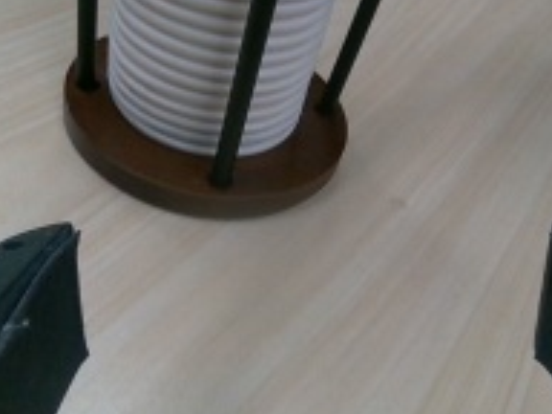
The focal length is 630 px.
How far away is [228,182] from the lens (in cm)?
20.4

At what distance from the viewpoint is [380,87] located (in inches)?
11.82

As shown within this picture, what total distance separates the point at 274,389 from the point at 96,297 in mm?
57

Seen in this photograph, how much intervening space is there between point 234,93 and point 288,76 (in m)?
0.030

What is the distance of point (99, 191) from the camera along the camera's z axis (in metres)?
0.205

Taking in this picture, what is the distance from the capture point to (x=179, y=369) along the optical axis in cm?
16.8

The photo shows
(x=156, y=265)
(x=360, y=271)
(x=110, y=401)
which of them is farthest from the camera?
(x=360, y=271)

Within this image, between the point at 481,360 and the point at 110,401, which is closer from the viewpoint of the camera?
the point at 110,401

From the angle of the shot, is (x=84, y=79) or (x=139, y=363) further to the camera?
(x=84, y=79)

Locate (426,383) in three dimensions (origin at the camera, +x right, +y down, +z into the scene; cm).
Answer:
(4.5, 5.3, 18.6)

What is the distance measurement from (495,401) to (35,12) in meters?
0.235

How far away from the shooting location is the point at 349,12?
13.62 inches

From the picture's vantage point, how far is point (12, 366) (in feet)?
0.230

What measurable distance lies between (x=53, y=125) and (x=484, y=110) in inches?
7.99

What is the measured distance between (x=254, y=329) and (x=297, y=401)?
25 millimetres

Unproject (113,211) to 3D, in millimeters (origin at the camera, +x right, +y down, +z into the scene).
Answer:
(-53, 1, 200)

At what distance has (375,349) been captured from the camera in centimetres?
19.0

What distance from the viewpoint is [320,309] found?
7.69 inches

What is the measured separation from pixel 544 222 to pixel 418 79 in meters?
0.098

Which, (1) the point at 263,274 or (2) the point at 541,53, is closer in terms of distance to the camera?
(1) the point at 263,274

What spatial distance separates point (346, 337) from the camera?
0.190m

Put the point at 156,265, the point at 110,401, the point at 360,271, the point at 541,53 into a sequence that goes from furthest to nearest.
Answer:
1. the point at 541,53
2. the point at 360,271
3. the point at 156,265
4. the point at 110,401

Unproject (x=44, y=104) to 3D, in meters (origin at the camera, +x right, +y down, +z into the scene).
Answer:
(-0.086, -0.038, 0.227)
